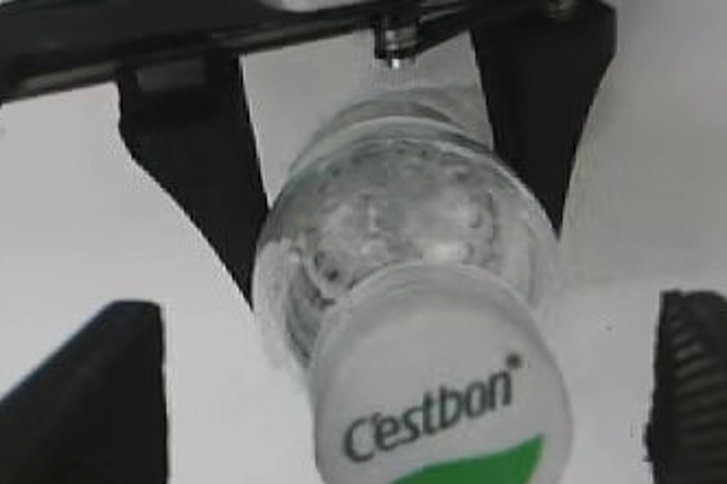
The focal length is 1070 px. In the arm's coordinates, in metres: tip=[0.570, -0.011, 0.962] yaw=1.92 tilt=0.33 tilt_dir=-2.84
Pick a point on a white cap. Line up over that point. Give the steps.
White cap: pixel (439, 434)
Where the gripper would land: (418, 377)
Error right in the picture ≈ 0.002 m
Error up in the picture ≈ -0.006 m
Picture right, in the arm's axes = (cos(yaw), sin(yaw)) = (cos(1.92), sin(1.92)) = (-0.342, 0.940)
Picture up, in the arm's axes = (-sin(yaw), cos(yaw)) = (-0.940, -0.342)
Move = error right · picture right + error up · picture up = 0.002 · (-0.342, 0.940) + (-0.006) · (-0.940, -0.342) = (0.005, 0.004) m
Goal = tip + move = (0.570, -0.011) + (0.005, 0.004) = (0.575, -0.007) m
Length of the move = √(0.005² + 0.004²) = 0.006 m
Already lined up (within 0.02 m)? 0.006 < 0.02, so yes
